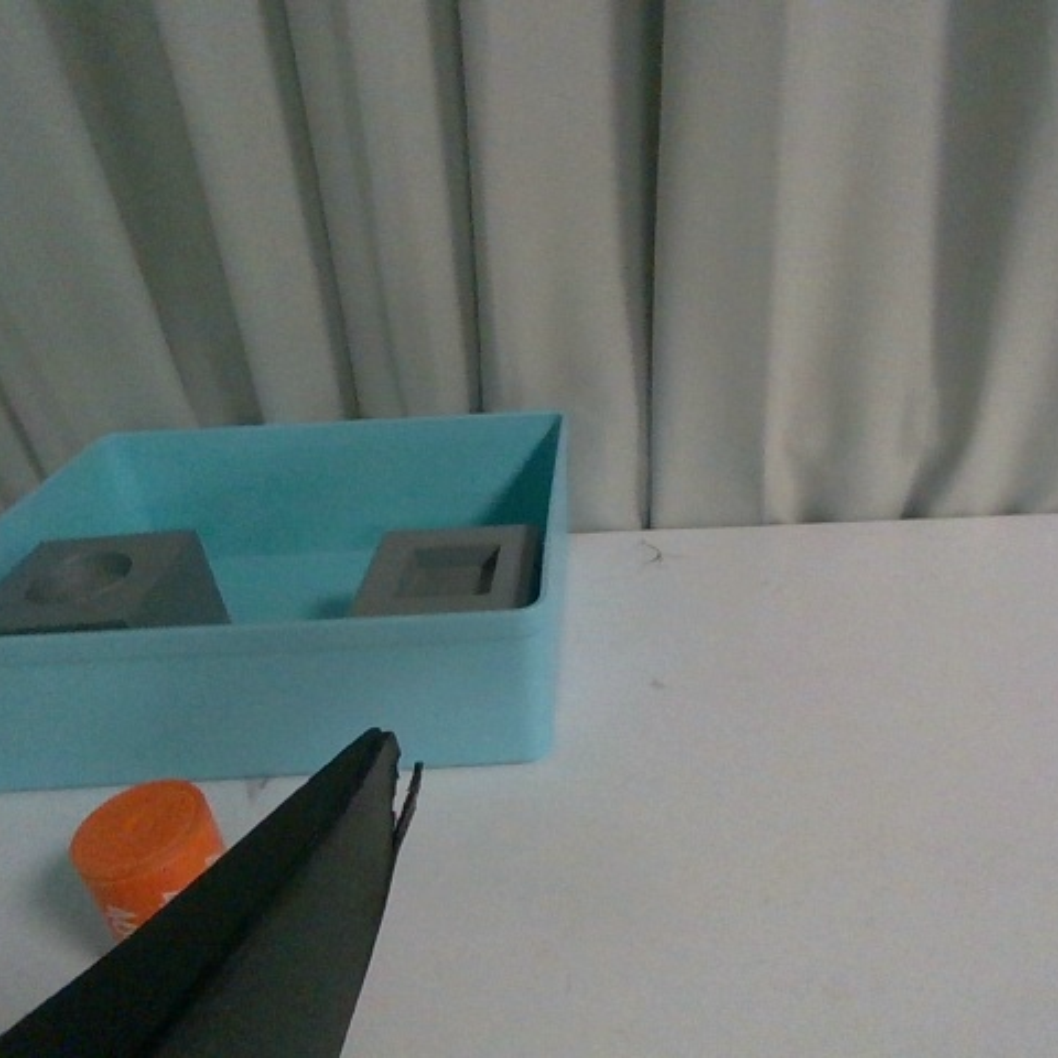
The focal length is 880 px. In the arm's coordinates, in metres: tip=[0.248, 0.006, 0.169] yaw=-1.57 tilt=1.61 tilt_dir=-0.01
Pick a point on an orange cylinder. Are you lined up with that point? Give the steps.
Orange cylinder: at (148, 838)
Going straight down, the gripper lands: below the picture
Gap right in the picture ≈ -0.195 m
Gap up in the picture ≈ 0.152 m
Picture right, in the arm's axes = (cos(yaw), sin(yaw)) = (cos(-1.57), sin(-1.57)) = (0.001, -1.000)
Picture up, in the arm's axes = (-sin(yaw), cos(yaw)) = (1.000, 0.001)
Move = gap right × picture right + gap up × picture up = -0.195 × (0.001, -1.000) + 0.152 × (1.000, 0.001) = (0.152, 0.195) m
Target = tip + move = (0.248, 0.006) + (0.152, 0.195) = (0.400, 0.201) m
Distance to move = √(0.152² + 0.195²) = 0.247 m
Lined up (within 0.02 m)? 0.247 ≥ 0.02, so no
